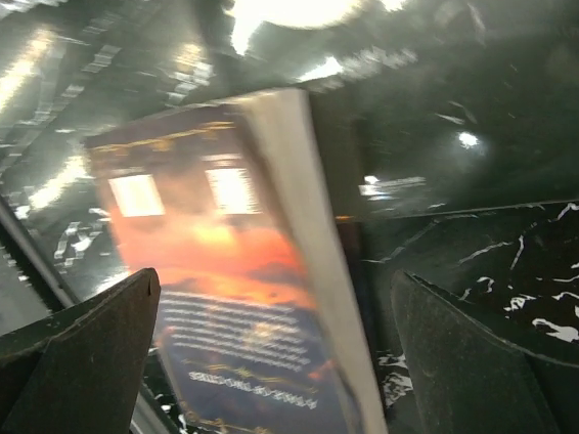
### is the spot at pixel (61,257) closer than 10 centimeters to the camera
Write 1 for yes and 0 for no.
0

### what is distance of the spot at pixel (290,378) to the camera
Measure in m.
0.213 meters

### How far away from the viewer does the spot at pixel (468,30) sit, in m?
0.124 meters

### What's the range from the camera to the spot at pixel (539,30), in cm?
11.5 centimeters

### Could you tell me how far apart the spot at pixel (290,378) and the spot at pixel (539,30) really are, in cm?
18.5 centimeters

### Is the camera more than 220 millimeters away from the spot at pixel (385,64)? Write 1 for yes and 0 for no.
0

